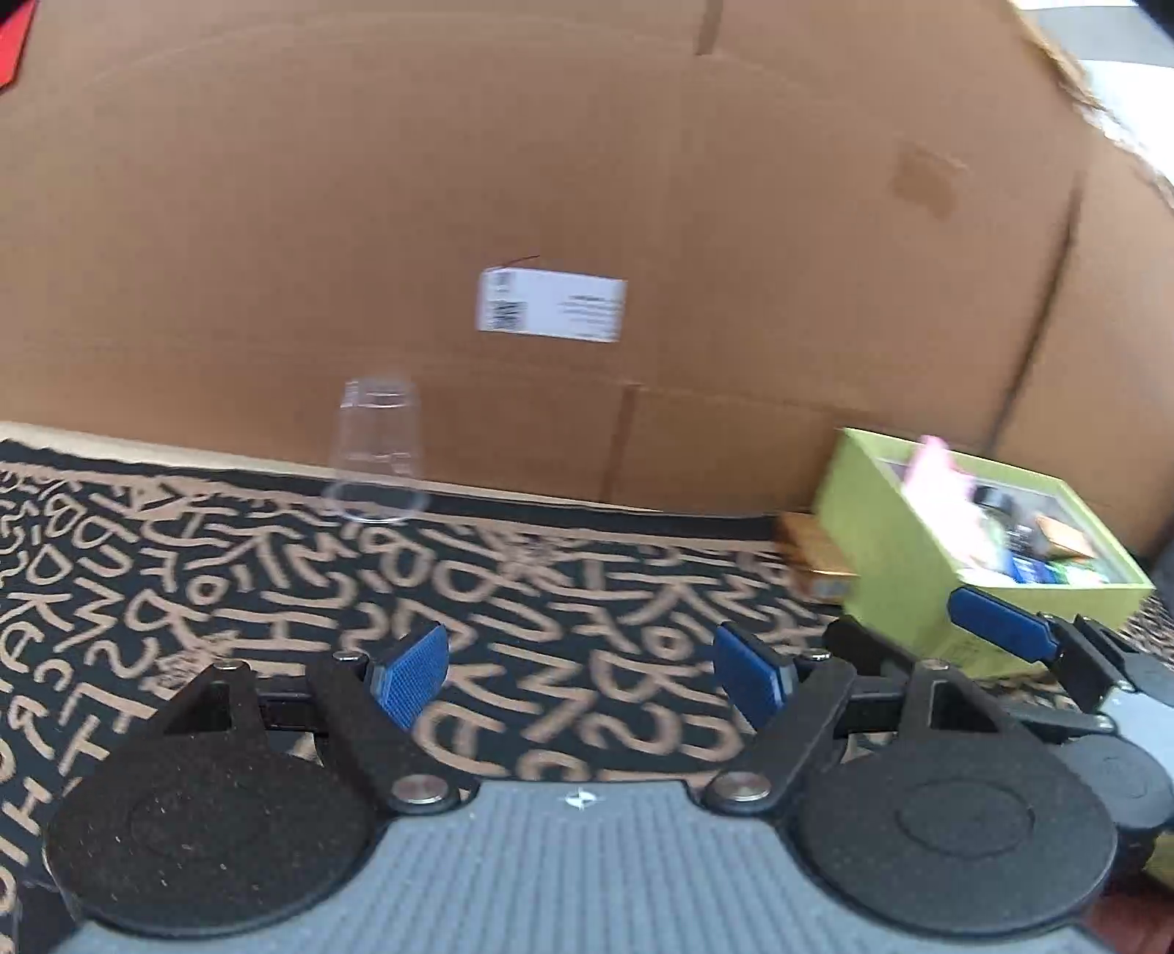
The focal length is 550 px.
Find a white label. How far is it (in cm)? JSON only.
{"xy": [551, 305], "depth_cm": 30.7}
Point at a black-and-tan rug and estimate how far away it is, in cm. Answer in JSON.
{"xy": [221, 588], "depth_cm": 24.1}
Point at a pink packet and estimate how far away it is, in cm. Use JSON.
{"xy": [929, 470], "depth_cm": 33.0}
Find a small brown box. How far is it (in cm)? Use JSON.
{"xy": [815, 566], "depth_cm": 31.8}
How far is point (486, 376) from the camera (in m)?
0.33
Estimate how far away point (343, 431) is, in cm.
30.6
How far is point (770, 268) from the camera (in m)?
0.30
